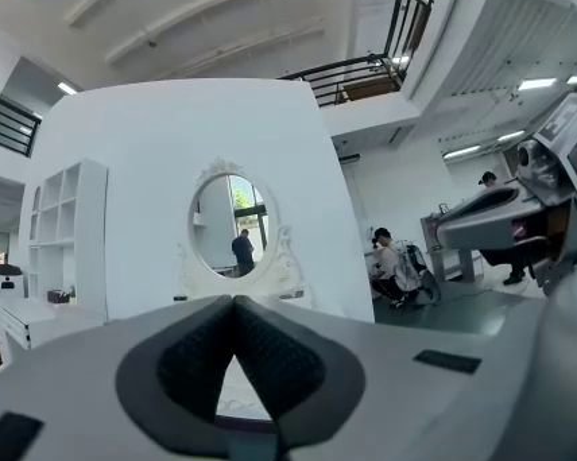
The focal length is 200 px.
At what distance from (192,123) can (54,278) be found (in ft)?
5.564

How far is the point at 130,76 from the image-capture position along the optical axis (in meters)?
3.306

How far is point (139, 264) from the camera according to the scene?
3.560 feet

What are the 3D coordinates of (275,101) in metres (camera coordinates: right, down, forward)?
(-0.046, -0.784, 1.100)

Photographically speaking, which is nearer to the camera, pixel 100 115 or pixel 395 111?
pixel 100 115

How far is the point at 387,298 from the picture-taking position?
9.304 ft

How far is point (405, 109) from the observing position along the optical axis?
2.625 metres

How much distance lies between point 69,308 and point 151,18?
17.995 feet

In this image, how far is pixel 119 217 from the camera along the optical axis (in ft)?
3.701

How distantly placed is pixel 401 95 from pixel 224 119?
296.7cm

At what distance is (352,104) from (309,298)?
117.52 inches

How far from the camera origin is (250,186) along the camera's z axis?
3.492ft

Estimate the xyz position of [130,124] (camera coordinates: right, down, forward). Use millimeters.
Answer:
(-1280, -858, 1188)

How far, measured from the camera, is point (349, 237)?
102.2 centimetres

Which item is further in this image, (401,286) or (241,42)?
(241,42)

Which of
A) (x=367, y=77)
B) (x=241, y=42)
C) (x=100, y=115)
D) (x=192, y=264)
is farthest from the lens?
(x=241, y=42)

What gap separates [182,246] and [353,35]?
17.514 ft

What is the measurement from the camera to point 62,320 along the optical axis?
65.2 centimetres

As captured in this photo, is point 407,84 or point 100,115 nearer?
point 100,115

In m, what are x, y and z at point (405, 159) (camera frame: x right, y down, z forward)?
(2.328, -1.276, 3.751)

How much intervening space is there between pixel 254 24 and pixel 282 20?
0.714 meters

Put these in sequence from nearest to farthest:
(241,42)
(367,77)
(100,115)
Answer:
(100,115) < (367,77) < (241,42)

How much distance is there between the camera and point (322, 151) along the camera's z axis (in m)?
1.064
